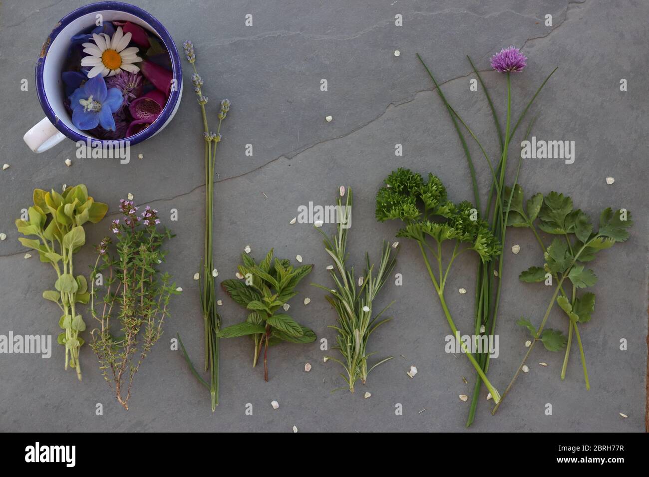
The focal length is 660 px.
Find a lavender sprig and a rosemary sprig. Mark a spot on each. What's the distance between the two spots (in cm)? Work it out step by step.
Lavender sprig: pixel (207, 256), depth ~ 43.1 cm
Rosemary sprig: pixel (354, 301), depth ~ 43.0 cm
Difference across the image ~ 10.1 cm
Depth difference = 43.1 - 43.0 = 0.1 cm
Total distance = sqrt(difference across the image**2 + depth difference**2) = sqrt(10.1**2 + 0.1**2) = 10.1 cm
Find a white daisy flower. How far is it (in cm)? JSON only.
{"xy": [110, 54], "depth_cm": 40.4}
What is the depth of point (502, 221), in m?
0.433
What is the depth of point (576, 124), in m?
0.440
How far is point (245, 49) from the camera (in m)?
0.435
